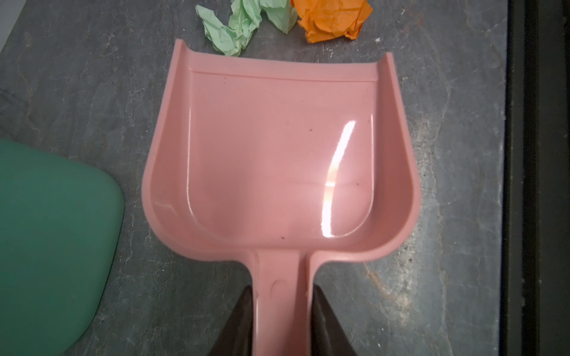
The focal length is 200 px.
**Question:** The surface at 437,193 vs the pink dustpan seen at 278,154, which is nearer the lens? Return JSON.
**Answer:** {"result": "pink dustpan seen at 278,154"}

**Question:** Find the distance between the surface at 63,38 and the camera. In metres, please. A rough figure will do. Return JSON.
**Answer:** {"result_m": 0.31}

**Question:** Could you check which is nearer to the camera, the surface at 362,113 or the surface at 344,35? Return JSON.
**Answer:** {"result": "surface at 362,113"}

**Question:** depth check: the surface at 223,94 beyond the surface at 169,327? Return JSON.
**Answer:** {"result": false}

**Question:** the depth at the surface at 485,308, in metres? A rough figure will do. Return JSON.
**Answer:** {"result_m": 0.15}

